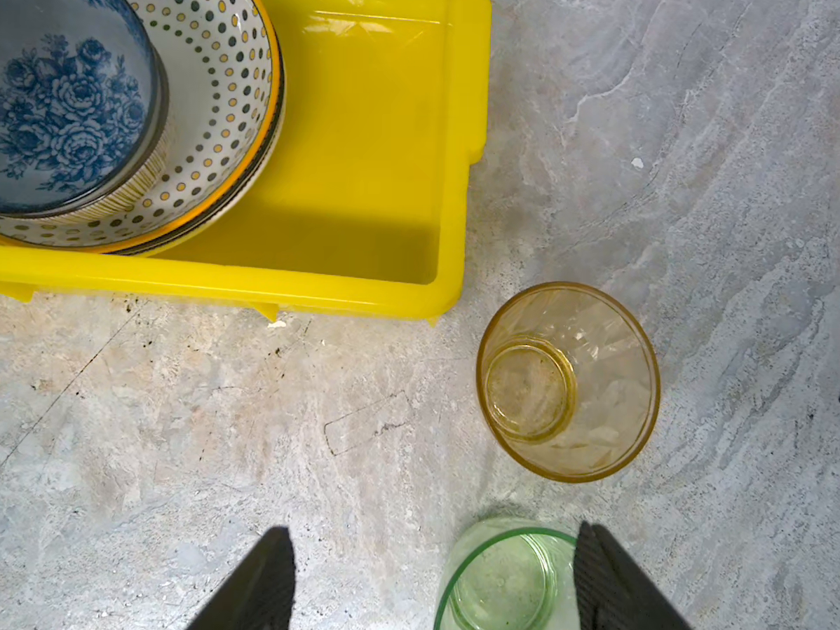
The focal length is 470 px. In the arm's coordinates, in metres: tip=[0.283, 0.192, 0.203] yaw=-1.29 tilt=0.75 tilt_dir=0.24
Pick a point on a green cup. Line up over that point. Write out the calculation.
Green cup: pixel (505, 589)
Where the gripper would land: (417, 471)
Offset right in the picture ≈ 0.050 m
Offset up in the picture ≈ -0.059 m
Picture right, in the arm's axes = (cos(yaw), sin(yaw)) = (cos(-1.29), sin(-1.29)) = (0.277, -0.961)
Picture up, in the arm's axes = (-sin(yaw), cos(yaw)) = (0.961, 0.277)
Move = offset right × picture right + offset up × picture up = 0.050 × (0.277, -0.961) + (-0.059) × (0.961, 0.277) = (-0.043, -0.064) m
Target = tip + move = (0.283, 0.192) + (-0.043, -0.064) = (0.240, 0.128) m
Length of the move = √((-0.043)² + (-0.064)²) = 0.077 m
Already lined up (within 0.02 m)? 0.077 ≥ 0.02, so no
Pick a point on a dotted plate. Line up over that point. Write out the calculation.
Dotted plate: pixel (214, 14)
Where the gripper would land: (417, 471)
Offset right in the picture ≈ -0.134 m
Offset up in the picture ≈ 0.270 m
Picture right, in the arm's axes = (cos(yaw), sin(yaw)) = (cos(-1.29), sin(-1.29)) = (0.277, -0.961)
Picture up, in the arm's axes = (-sin(yaw), cos(yaw)) = (0.961, 0.277)
Move = offset right × picture right + offset up × picture up = -0.134 × (0.277, -0.961) + 0.270 × (0.961, 0.277) = (0.222, 0.204) m
Target = tip + move = (0.283, 0.192) + (0.222, 0.204) = (0.505, 0.396) m
Length of the move = √(0.222² + 0.204²) = 0.301 m
Already lined up (within 0.02 m)? 0.301 ≥ 0.02, so no
